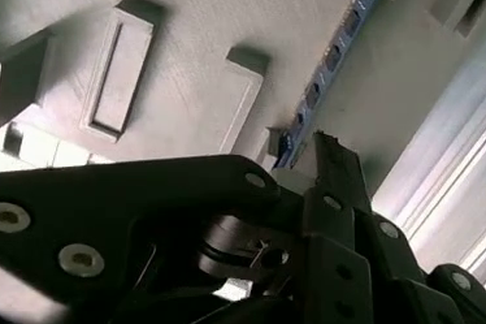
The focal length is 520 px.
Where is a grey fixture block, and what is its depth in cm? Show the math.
Location: (134, 18)
Edges: (97, 60), (140, 74)
Span in pixels = sqrt((140 - 97)^2 + (74 - 60)^2) = 45 px
Real span ≈ 1.8 cm
Depth = focal length * real span / span in pixels = 520 * 1.8 / 45 = 20.8 cm
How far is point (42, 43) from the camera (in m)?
0.211
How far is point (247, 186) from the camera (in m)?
0.112
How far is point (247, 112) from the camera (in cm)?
21.8
